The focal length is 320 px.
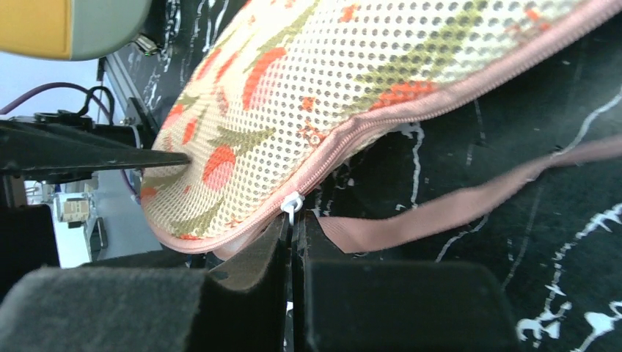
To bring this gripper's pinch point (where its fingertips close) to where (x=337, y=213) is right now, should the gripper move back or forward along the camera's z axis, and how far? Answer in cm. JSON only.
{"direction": "forward", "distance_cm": 5.2}

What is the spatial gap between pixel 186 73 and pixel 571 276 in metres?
0.37

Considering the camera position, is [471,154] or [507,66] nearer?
[507,66]

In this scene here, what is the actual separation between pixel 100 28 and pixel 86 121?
0.11 metres

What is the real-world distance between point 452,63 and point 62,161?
15.5 cm

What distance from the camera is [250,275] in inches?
2.84

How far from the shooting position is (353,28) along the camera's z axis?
4.89 inches

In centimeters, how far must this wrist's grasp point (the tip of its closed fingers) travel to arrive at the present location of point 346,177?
5.7

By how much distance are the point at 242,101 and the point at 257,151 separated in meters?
0.03

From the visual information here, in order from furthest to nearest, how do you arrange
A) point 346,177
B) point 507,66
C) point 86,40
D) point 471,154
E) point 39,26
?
point 86,40 → point 39,26 → point 346,177 → point 471,154 → point 507,66

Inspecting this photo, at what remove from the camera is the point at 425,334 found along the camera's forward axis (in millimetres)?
30

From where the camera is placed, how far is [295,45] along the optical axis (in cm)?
14.3

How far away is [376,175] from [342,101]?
6.8 centimetres

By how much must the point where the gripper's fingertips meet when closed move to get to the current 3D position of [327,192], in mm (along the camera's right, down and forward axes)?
(19, -9, 57)

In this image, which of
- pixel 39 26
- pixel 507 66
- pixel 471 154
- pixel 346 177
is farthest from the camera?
pixel 39 26

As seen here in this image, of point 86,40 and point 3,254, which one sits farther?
point 86,40

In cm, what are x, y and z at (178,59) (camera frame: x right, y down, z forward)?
(-15.6, -14.1, 37.2)

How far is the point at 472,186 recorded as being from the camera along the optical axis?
5.60 inches

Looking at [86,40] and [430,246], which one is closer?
[430,246]

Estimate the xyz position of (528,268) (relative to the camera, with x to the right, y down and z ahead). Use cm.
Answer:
(8.8, 3.6, 12.7)

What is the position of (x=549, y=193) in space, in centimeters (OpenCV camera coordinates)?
(9.2, 0.6, 12.2)

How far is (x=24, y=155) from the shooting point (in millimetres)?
122

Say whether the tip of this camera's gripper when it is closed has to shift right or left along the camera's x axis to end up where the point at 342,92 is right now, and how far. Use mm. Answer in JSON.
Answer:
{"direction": "right", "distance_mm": 20}

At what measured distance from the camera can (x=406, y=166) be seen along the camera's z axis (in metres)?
0.17

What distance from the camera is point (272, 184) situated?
132 mm

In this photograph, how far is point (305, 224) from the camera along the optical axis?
11.7 centimetres

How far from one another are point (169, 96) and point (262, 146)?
0.31m
